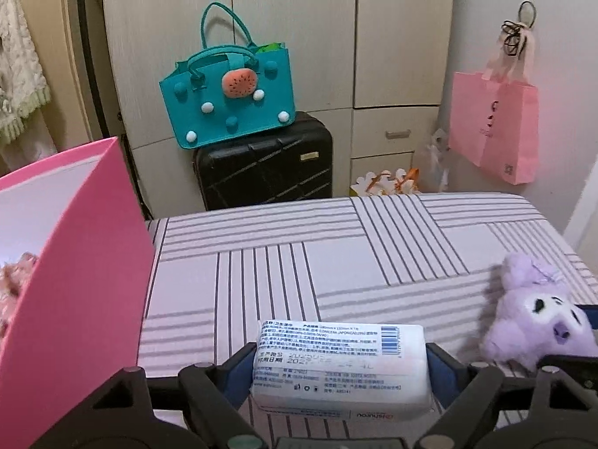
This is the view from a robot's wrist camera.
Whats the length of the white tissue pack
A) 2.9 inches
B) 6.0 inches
A) 2.9 inches
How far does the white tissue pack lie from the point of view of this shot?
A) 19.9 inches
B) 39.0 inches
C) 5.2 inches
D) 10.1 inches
C) 5.2 inches
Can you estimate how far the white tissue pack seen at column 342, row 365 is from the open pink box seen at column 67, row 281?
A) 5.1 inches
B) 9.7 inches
A) 5.1 inches
